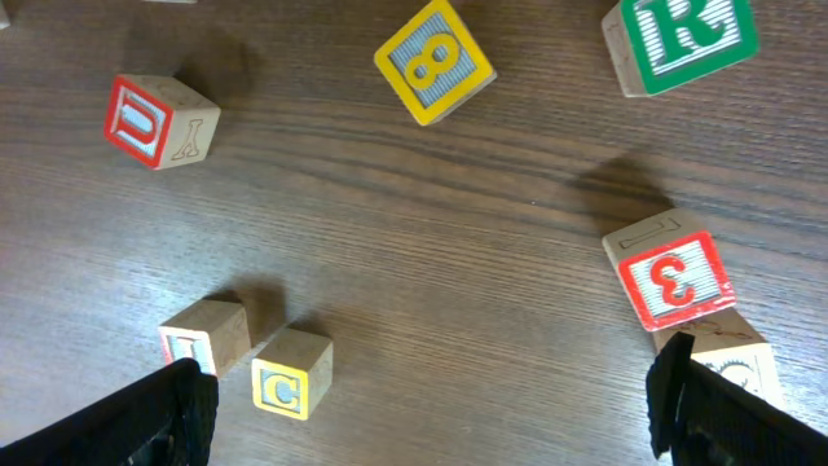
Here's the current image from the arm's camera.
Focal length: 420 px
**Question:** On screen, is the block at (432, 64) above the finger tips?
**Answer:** Yes.

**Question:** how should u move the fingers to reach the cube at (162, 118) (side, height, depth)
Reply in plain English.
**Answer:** 10.4 cm left, 4.2 cm up and 10.4 cm forward from the fingertips.

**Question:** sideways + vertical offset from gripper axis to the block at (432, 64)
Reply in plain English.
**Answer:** To center the block at (432, 64) on the tool axis, the gripper moves 0.7 cm right and 6.4 cm up.

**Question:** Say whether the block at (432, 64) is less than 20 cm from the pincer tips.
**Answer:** Yes

